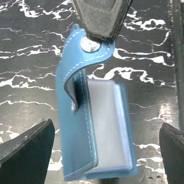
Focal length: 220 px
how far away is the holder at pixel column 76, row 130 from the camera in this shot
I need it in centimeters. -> Roughly 15.8 cm.
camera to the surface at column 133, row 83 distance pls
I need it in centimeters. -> It's 35.1 cm away.
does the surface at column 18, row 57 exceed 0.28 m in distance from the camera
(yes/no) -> yes
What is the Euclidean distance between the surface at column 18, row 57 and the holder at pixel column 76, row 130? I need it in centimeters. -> Roughly 27.9 cm in a straight line.
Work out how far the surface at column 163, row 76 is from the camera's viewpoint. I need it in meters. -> Looks like 0.350 m.
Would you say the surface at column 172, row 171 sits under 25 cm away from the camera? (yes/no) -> yes
